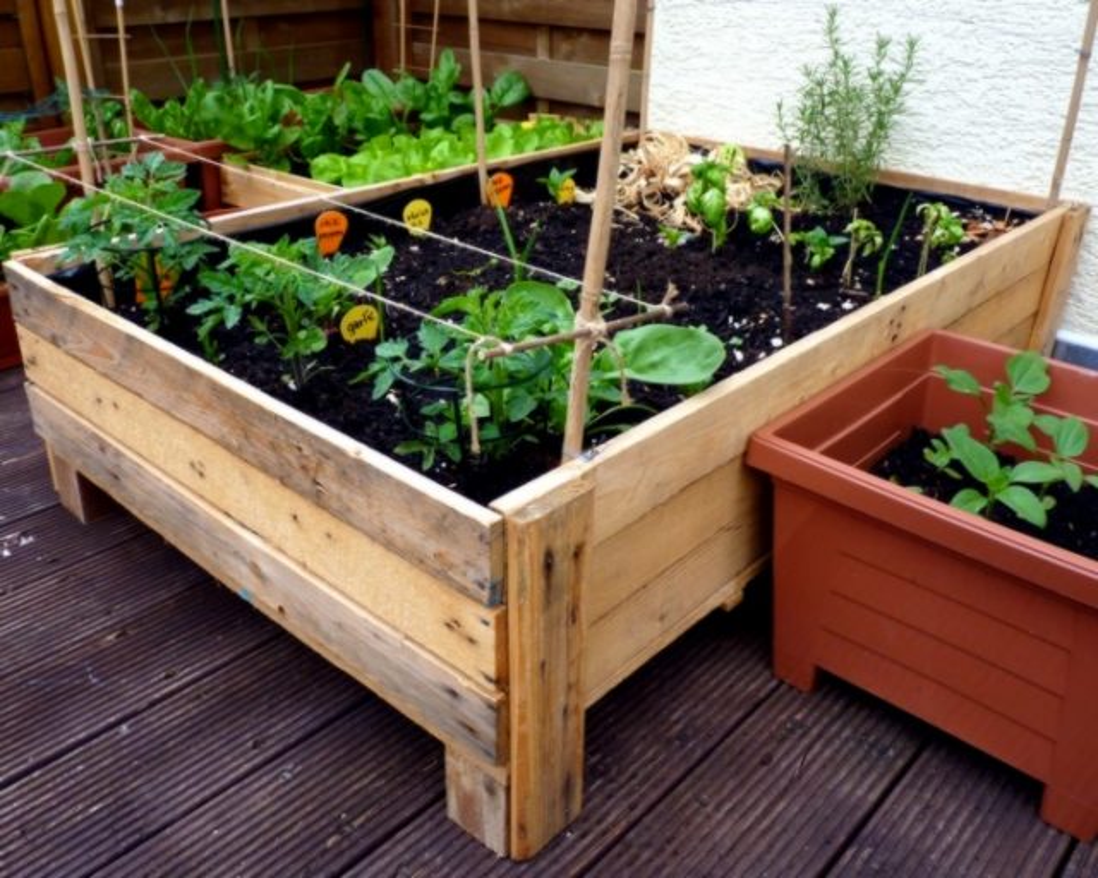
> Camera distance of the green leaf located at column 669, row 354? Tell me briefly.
Approximately 7.3 feet.
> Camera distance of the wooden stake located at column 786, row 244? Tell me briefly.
Approximately 8.1 feet.
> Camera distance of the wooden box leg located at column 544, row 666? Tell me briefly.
Approximately 6.6 feet.
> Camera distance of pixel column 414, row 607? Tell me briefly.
Approximately 6.8 feet.
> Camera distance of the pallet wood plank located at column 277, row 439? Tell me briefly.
Approximately 7.1 feet.
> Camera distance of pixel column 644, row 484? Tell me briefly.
Approximately 7.0 feet.
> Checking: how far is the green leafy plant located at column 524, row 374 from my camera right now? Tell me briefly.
Close to 7.0 feet.
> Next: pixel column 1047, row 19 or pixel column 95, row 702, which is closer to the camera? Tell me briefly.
Pixel column 95, row 702 is the nearer one.
